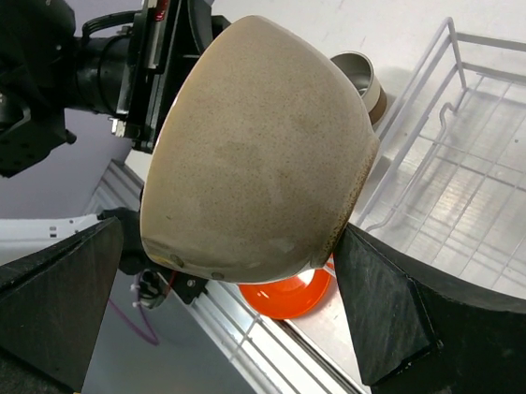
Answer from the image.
Is the beige bowl near (266, 148) wider than 13 cm in width?
a) Yes
b) No
Answer: b
The orange-red plate near (283, 299) stays put; to reach it, must the beige bowl near (266, 148) move farther from the camera or closer to it?
a) closer
b) farther
Answer: b
The orange-red plate near (283, 299) stays where it is. Does the beige bowl near (266, 148) need to move up or down in the image to get there?
a) up
b) down
Answer: b
